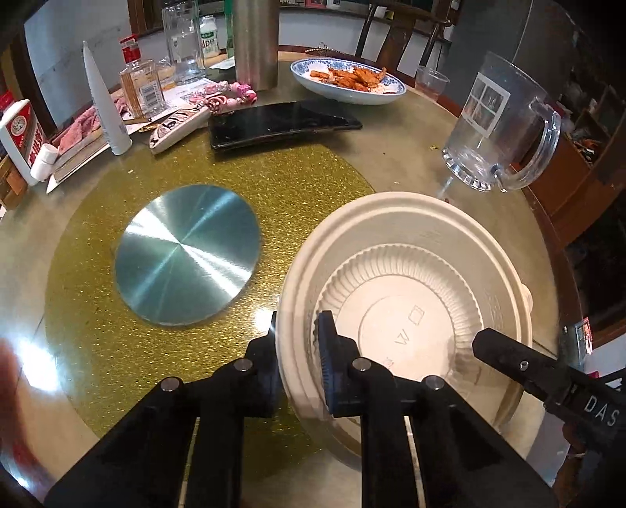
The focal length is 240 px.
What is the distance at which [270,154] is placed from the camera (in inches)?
8.66

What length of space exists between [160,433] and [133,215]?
0.641 ft

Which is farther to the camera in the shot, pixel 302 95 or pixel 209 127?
pixel 302 95

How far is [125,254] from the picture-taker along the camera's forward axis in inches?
6.14

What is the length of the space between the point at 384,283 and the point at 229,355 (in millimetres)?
106

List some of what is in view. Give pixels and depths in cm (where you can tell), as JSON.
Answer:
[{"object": "cream disposable bowl", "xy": [391, 242], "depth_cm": 14.2}, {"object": "steel flask", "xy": [256, 39]}, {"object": "glass mug", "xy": [497, 125]}, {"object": "round metal disc", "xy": [188, 254], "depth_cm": 15.9}, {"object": "black phone", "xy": [282, 123], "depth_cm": 22.5}]

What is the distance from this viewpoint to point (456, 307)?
0.14 m

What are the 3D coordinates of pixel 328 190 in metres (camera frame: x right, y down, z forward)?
(0.024, -0.057, 0.202)

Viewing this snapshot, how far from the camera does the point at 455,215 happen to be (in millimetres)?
124

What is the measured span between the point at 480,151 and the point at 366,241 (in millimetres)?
188

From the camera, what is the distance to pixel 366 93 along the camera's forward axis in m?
0.24

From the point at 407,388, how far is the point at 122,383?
0.17 metres

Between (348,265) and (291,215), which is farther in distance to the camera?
(291,215)

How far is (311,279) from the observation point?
0.324 ft

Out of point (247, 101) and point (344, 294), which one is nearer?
point (344, 294)

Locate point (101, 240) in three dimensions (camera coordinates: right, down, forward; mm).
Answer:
(-182, -14, 163)

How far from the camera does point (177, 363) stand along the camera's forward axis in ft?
0.42

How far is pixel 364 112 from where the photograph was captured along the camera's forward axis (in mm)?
315
